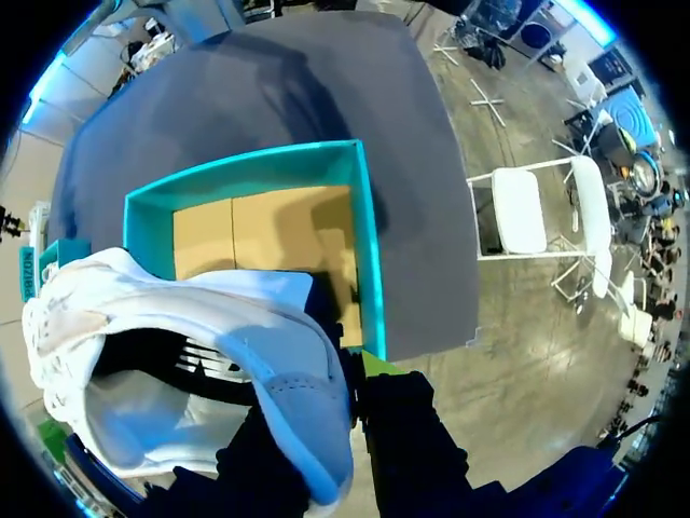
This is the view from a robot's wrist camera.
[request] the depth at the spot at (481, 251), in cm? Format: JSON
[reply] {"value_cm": 120.4}
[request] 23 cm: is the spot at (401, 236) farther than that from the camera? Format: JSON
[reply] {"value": true}
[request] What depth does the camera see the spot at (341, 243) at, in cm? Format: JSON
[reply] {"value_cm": 37.9}
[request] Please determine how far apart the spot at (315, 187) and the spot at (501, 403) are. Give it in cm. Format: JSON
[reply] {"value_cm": 203.3}
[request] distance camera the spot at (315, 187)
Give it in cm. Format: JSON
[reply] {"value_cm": 37.6}
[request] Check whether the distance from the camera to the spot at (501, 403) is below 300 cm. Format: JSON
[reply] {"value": true}
